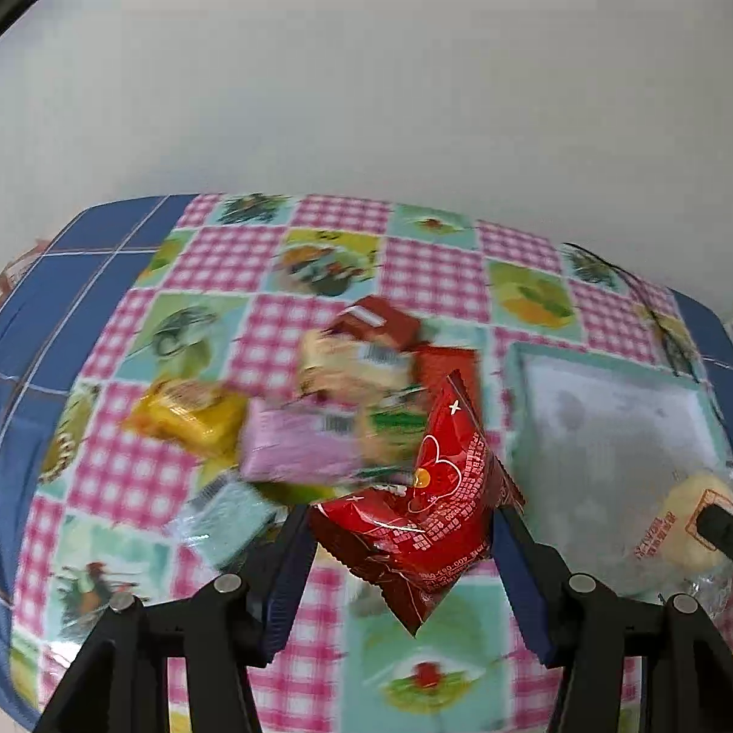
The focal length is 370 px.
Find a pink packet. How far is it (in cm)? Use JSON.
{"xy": [299, 444], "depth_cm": 23.8}
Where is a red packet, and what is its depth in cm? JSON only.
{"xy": [407, 540], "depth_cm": 11.1}
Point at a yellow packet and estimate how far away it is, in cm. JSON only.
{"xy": [198, 414], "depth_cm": 23.2}
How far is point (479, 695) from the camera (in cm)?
20.2
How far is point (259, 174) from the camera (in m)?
0.424
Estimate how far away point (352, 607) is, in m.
0.226
